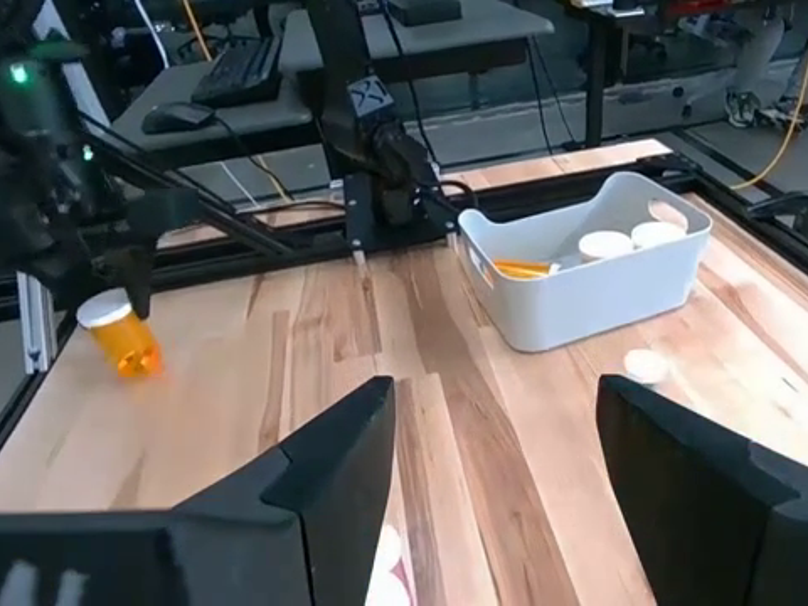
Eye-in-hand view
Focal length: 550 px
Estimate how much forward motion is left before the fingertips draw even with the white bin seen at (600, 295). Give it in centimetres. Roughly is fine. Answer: 32
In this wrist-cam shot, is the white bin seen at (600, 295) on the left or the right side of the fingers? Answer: right
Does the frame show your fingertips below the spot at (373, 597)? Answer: no
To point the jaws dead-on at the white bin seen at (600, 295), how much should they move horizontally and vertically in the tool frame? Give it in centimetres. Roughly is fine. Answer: right by 11; down by 9
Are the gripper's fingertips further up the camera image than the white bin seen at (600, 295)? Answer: no
